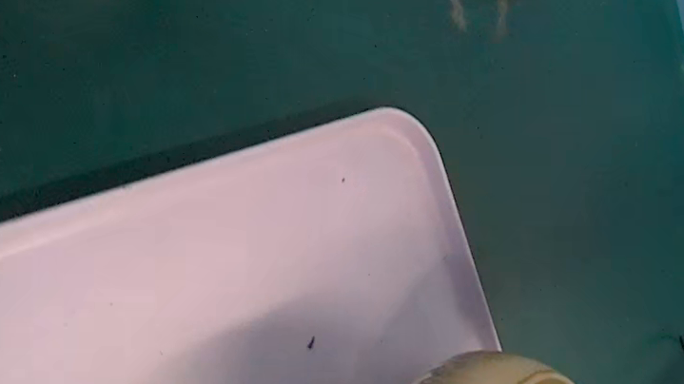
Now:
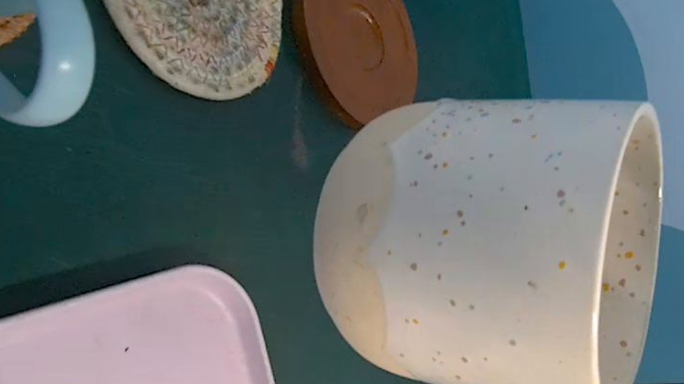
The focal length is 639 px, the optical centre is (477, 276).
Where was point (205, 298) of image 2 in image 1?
[397, 139]
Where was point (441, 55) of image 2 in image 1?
out of view
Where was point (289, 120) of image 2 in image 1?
out of view
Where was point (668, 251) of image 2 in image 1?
out of view
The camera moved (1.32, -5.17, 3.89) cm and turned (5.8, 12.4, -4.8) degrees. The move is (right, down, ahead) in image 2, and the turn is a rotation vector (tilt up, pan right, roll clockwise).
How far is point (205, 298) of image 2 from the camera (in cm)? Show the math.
Match in image 1: (397, 139)
Lens distortion: small, but non-square pixels can throw off triangulation
Estimated depth ≈ 30.6 cm
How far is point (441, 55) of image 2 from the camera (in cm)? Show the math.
Match in image 1: out of view, so can't triangulate
Estimated depth ≈ 49.8 cm
